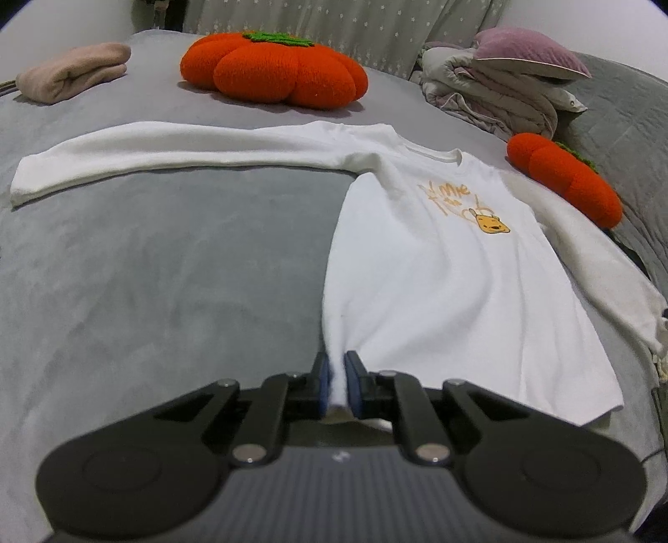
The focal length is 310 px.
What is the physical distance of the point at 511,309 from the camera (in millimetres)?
262

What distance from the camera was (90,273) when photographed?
0.514ft

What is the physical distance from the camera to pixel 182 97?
0.39m

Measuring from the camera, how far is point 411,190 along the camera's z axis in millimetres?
315

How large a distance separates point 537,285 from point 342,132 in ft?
1.07

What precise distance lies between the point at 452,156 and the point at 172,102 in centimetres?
47.8

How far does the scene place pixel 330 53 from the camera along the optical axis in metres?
0.48

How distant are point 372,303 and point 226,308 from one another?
3.75 inches

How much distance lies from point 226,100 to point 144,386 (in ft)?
1.51

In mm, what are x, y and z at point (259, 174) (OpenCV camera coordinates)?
(-81, -112, 288)

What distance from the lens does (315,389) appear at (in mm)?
99

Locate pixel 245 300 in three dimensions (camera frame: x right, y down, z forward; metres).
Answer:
(-0.060, 0.008, 0.188)

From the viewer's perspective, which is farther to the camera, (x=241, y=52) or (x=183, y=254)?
(x=241, y=52)

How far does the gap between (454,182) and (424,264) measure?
0.769ft

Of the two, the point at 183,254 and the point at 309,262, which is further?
the point at 309,262

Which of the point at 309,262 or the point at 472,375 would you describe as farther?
the point at 309,262

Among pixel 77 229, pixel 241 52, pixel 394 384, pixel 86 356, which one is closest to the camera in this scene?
pixel 394 384

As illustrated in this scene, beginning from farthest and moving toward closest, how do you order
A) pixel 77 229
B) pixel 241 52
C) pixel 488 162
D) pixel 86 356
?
pixel 488 162, pixel 241 52, pixel 77 229, pixel 86 356

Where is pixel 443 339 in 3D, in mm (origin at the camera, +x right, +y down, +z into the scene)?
(71, 36, 209)

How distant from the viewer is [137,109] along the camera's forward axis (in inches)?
13.04

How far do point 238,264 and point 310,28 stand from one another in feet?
8.00

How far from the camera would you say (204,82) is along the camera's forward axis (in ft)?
1.37

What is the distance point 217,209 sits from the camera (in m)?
0.23
